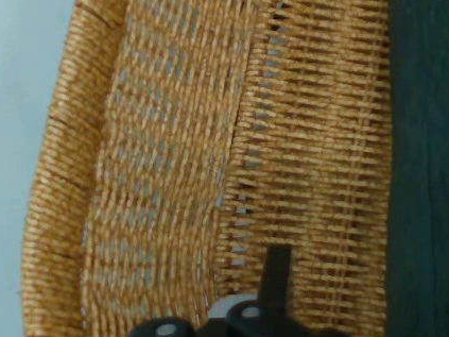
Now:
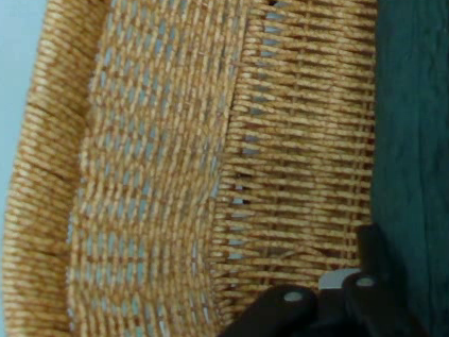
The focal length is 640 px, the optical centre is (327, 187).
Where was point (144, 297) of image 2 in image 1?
[152, 299]
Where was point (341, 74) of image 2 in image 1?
[337, 93]
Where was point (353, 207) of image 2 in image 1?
[349, 216]
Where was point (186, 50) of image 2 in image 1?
[194, 71]
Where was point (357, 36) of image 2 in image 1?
[352, 58]
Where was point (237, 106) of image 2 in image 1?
[241, 122]
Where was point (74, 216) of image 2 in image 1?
[89, 222]
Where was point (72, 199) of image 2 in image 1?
[88, 206]
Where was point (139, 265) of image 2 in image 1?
[147, 269]
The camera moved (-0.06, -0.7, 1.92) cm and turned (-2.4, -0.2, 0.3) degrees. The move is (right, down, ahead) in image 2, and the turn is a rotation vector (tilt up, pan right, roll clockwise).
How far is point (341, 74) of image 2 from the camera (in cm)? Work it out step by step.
Match in image 1: (337, 93)
Lens distortion: small
With the camera's turn undone = (337, 93) rotated by (2.4, 0.2, -0.3) degrees = (339, 65)
Disparity in y = 65 - 74 = -9 px, too small to triangulate
Depth ≈ 27.3 cm
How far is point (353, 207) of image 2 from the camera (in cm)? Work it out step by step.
Match in image 1: (349, 216)
Lens distortion: small
With the camera's turn undone = (349, 216) rotated by (2.4, 0.2, -0.3) degrees = (351, 189)
Disparity in y = 189 - 207 = -18 px
Pixels from centre = 189 - 187 = 2 px
Depth = (focal length · move down - pixels from centre · move ahead) / disparity = (640 · (-0.7) - 2 · 1.92) / (-18) = (-448 - 3.84) / (-18) = -451.84 / (-18) = 25.1 cm
